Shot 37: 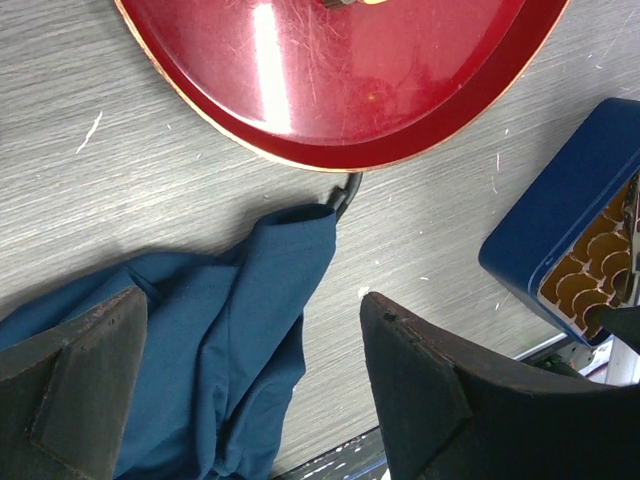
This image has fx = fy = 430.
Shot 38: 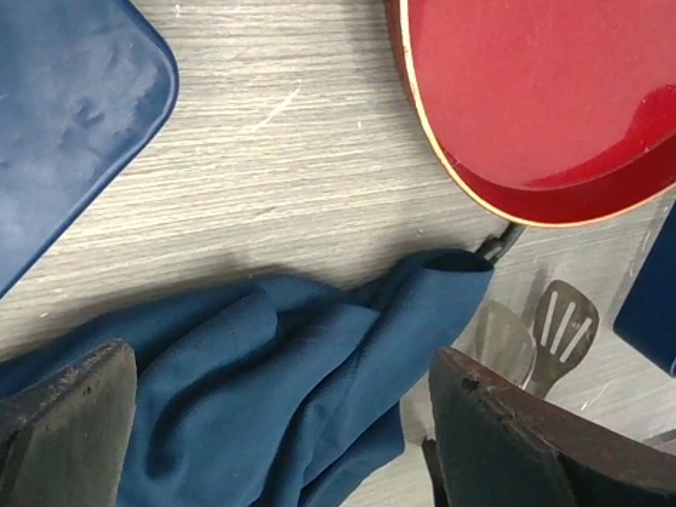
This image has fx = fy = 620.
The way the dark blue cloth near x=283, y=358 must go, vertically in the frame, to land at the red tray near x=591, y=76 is up.
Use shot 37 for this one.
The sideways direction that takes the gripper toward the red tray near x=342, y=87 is right.
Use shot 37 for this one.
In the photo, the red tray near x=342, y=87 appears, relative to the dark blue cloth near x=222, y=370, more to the right.
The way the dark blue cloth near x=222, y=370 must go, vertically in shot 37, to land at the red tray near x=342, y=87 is up.
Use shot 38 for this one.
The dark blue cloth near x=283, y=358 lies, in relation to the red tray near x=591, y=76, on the left side of it in the image.
